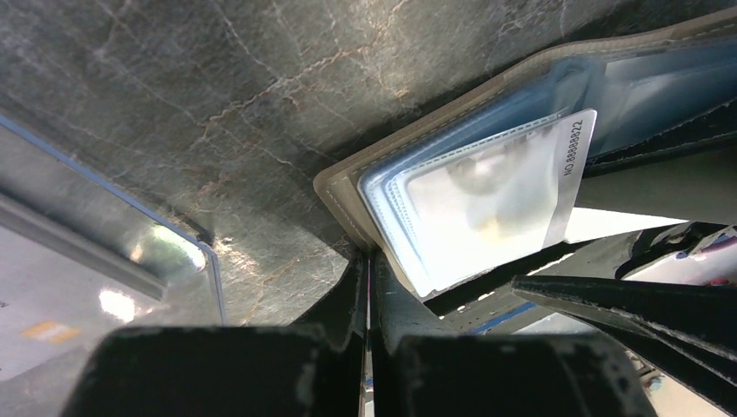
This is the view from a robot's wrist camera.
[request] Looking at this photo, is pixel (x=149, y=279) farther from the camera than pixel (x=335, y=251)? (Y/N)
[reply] N
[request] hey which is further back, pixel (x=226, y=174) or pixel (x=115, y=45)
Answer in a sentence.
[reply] That would be pixel (x=226, y=174).
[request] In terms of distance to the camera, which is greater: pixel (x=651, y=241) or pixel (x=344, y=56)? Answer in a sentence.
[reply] Pixel (x=651, y=241) is further away.
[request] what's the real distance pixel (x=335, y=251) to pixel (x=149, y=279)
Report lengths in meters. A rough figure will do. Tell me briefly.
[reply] Estimated: 0.06m.
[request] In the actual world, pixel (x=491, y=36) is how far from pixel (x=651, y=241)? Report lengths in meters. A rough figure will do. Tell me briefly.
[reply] roughly 0.23m
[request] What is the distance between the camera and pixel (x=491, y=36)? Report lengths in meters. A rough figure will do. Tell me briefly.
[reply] 0.09m from the camera.
